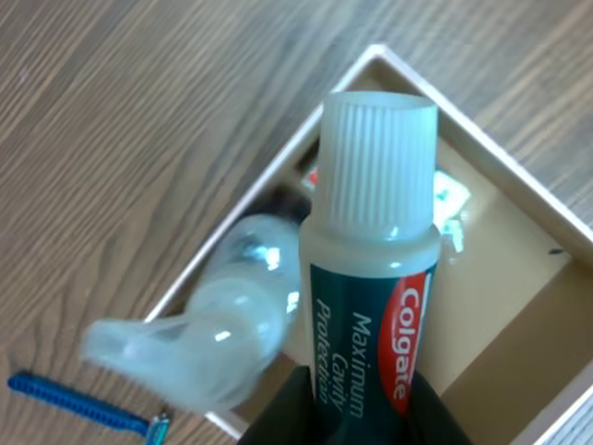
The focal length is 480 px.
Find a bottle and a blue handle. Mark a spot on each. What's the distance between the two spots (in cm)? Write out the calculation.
Bottle: at (368, 237), depth ~ 6.8 cm
Blue handle: at (24, 383), depth ~ 33.2 cm
Difference across the image ~ 26.2 cm
Depth difference = 33.2 - 6.8 = 26.4 cm
Straight-line distance = sqrt(difference across the image**2 + depth difference**2) = sqrt(26.2**2 + 26.4**2) = 37.2 cm
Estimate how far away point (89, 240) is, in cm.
32.4
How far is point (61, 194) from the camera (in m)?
0.32
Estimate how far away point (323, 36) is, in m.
0.30
